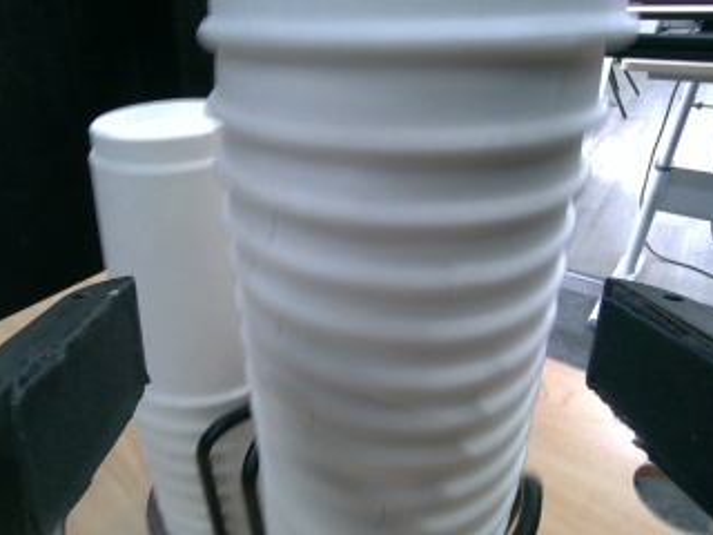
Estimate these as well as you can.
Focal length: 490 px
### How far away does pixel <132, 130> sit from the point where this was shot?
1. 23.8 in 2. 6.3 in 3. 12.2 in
2.

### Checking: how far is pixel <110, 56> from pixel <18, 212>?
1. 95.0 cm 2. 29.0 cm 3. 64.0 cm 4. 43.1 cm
4.

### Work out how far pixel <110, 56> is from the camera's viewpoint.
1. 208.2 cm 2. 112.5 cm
2.

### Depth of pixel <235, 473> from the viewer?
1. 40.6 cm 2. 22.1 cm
2.

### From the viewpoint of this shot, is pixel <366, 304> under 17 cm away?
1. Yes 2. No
1.

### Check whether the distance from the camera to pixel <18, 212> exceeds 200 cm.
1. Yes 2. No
2.

